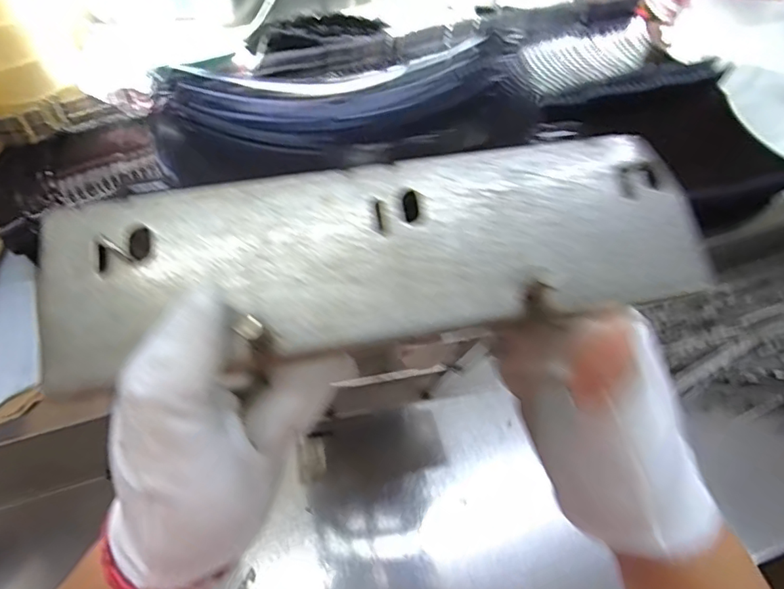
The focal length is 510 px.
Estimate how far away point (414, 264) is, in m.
0.161
